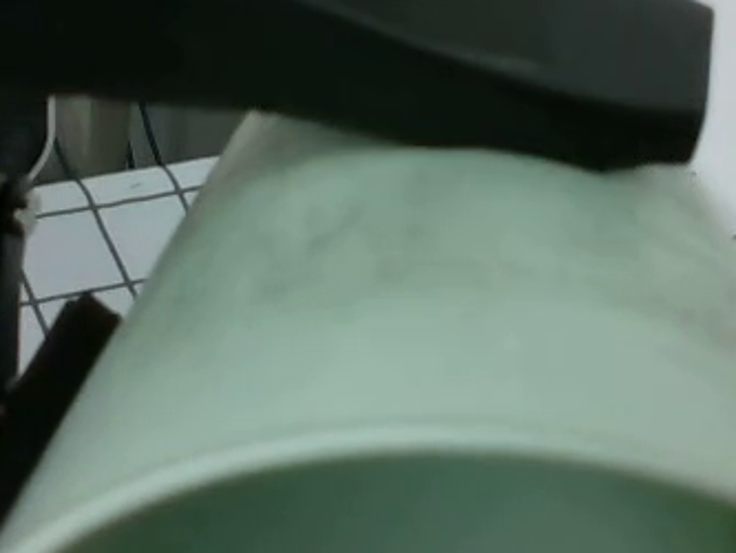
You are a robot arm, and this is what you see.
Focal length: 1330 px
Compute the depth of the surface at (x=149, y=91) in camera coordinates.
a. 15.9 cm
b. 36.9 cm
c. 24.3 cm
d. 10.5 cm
d

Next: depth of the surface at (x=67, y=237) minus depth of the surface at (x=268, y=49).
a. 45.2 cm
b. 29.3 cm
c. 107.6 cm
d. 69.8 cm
a

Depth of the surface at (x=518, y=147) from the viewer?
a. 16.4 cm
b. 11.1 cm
b

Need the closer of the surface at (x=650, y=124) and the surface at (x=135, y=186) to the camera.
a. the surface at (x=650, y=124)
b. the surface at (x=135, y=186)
a

